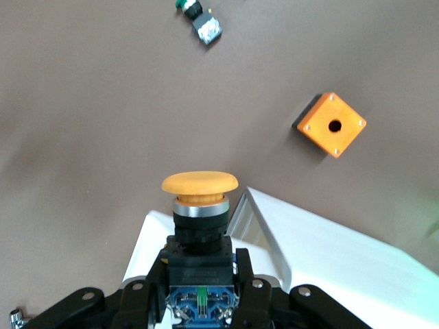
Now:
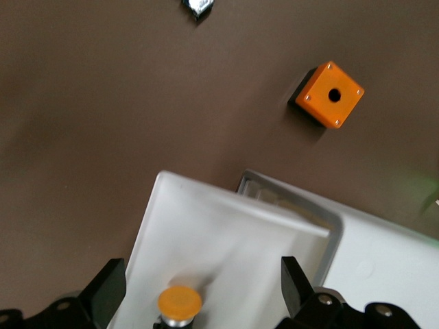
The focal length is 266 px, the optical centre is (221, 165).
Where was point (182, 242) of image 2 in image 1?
hidden
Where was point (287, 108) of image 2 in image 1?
[291, 131]
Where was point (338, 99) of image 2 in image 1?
[338, 130]
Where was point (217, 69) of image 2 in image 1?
[224, 93]
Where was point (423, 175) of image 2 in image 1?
[430, 202]
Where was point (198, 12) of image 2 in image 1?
[207, 42]
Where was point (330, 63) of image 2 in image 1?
[333, 94]
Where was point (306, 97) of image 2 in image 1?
[306, 127]
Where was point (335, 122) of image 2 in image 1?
[334, 151]
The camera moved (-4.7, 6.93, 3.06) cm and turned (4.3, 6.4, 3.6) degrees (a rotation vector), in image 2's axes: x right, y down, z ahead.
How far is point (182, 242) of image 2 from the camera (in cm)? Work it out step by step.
Match in image 1: hidden, so can't triangulate
Estimated depth ≈ 24.3 cm
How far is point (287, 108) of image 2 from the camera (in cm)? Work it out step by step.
Match in image 1: (291, 131)
Lens distortion: small
With the camera's turn undone = (291, 131) rotated by (-4.3, -6.4, -3.6) degrees = (258, 148)
Disparity in y = 148 − 108 = 40 px
Pixels from centre = 148 − 165 = -17 px
Depth = (focal length × move down − pixels from centre × move ahead) / disparity = (266 × 6.93 − (-17) × 3.06) / 40 = (1843.38 − (-52.02)) / 40 = 1895.4 / 40 = 47.4 cm
